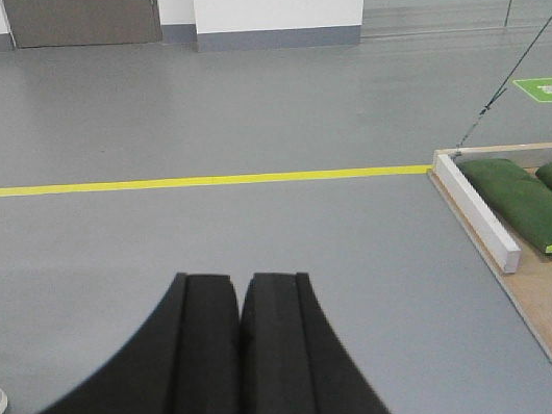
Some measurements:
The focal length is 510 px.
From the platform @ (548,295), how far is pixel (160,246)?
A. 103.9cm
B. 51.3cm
A. 103.9cm

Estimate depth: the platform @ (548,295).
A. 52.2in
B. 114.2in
A. 52.2in

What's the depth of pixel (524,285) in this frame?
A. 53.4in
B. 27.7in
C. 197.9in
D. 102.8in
A. 53.4in

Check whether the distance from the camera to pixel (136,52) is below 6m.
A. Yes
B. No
A. Yes

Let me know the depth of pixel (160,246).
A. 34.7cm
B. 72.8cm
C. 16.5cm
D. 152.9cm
D. 152.9cm

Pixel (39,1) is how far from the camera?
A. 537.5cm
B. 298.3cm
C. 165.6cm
B. 298.3cm

